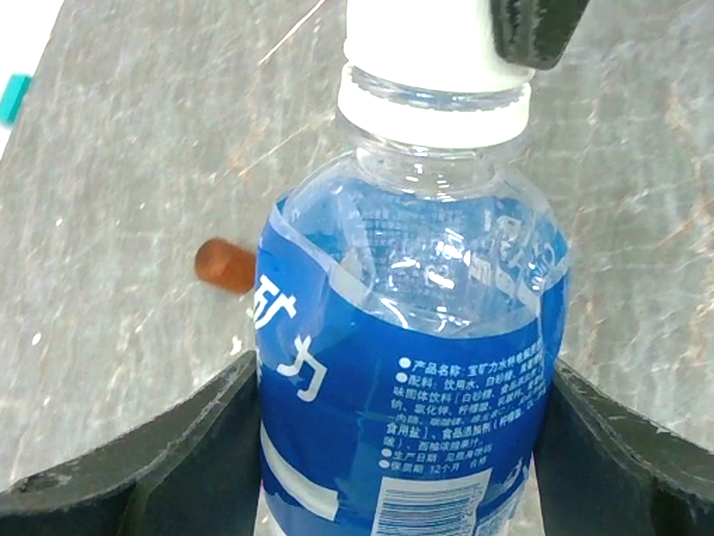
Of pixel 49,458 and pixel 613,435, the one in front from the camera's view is pixel 613,435.
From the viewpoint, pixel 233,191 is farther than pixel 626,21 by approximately 4.4 in.
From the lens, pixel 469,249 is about 3.8 in away.
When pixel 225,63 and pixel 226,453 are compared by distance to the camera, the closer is pixel 226,453.
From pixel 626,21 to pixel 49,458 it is 18.4 in.
